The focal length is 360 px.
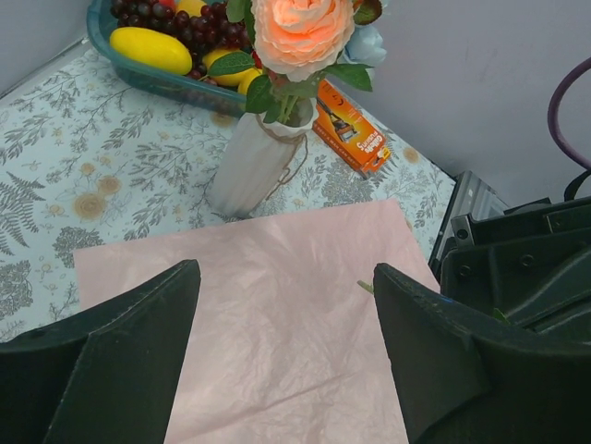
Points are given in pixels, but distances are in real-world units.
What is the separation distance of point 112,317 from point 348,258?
56.3cm

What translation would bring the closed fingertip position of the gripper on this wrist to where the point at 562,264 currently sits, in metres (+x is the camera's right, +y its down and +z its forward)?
(0.120, -0.001, 0.005)

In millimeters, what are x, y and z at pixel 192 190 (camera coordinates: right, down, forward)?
(-150, -55, 568)

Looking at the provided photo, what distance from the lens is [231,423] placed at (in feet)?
1.550

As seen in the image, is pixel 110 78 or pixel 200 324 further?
pixel 110 78

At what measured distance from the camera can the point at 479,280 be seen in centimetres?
18.8

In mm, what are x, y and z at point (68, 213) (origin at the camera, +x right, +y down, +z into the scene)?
(-299, -17, 489)

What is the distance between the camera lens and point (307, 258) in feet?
1.964

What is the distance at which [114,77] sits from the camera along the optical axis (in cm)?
58.6

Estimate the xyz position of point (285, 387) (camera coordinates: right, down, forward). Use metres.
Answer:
(-0.004, 0.230, 0.515)

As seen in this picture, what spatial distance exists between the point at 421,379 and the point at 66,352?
0.273 feet

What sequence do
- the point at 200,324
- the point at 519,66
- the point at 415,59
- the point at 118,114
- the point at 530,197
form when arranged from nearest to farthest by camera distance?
the point at 200,324, the point at 118,114, the point at 519,66, the point at 415,59, the point at 530,197

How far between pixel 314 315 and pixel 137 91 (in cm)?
46.4

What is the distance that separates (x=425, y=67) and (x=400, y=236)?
32.8 cm

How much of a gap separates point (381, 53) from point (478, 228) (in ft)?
0.721

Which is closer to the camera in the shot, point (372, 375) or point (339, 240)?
point (372, 375)

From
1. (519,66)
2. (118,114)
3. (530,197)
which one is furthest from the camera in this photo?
(530,197)

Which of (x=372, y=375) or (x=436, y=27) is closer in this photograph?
(x=372, y=375)

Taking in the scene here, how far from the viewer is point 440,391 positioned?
0.084 metres

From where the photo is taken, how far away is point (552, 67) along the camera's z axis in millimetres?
594

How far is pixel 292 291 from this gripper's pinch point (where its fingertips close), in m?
0.428

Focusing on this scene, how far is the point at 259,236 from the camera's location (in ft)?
1.904

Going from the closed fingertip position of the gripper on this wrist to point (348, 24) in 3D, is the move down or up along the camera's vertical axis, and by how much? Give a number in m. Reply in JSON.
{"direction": "up", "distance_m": 0.141}

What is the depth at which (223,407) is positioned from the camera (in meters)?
0.475

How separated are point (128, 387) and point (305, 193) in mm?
571

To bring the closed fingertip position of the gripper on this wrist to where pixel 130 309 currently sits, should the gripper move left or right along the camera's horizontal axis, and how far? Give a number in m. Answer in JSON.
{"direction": "left", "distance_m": 0.038}

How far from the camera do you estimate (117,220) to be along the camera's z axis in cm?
51.0
